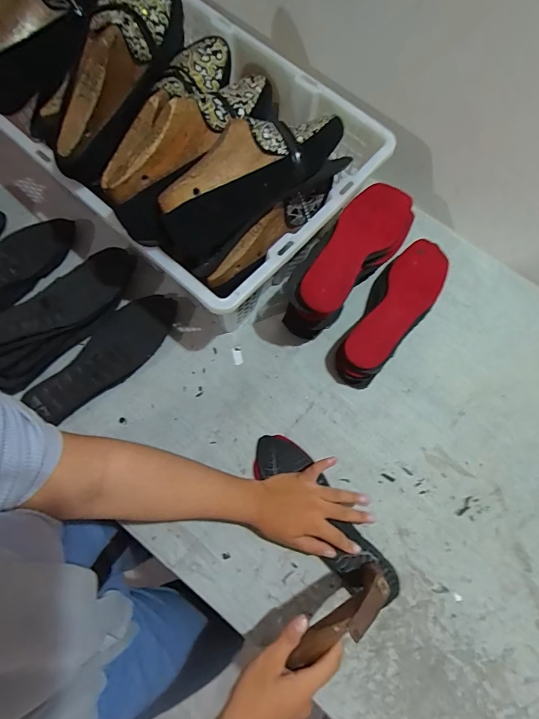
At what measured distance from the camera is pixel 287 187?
0.44 meters

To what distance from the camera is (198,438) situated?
0.55 metres

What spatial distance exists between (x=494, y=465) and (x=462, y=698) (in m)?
0.29

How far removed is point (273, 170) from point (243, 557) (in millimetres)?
470

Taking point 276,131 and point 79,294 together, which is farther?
point 79,294

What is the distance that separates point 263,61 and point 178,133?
0.25 metres

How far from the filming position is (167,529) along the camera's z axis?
507 millimetres

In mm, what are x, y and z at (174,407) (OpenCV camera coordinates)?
(-137, 68, 565)

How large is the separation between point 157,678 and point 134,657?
5.2cm

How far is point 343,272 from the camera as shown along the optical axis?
49.9 centimetres

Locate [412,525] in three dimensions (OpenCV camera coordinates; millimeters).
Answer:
(196, 227, 537)

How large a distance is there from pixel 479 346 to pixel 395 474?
24.4cm

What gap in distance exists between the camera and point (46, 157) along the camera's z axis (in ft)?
1.59

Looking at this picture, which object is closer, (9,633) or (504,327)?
(9,633)

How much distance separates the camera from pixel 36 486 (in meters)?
0.29

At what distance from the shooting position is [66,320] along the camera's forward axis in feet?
1.81

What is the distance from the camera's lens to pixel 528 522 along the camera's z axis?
54.4 cm

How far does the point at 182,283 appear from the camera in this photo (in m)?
0.46

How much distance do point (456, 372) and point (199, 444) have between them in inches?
15.85

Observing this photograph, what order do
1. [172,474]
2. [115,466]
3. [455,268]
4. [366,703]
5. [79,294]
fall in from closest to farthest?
[115,466]
[172,474]
[366,703]
[79,294]
[455,268]

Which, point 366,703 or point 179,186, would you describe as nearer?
point 179,186

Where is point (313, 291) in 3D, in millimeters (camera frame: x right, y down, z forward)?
(53, -82, 475)

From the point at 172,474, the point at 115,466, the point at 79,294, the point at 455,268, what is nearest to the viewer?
the point at 115,466
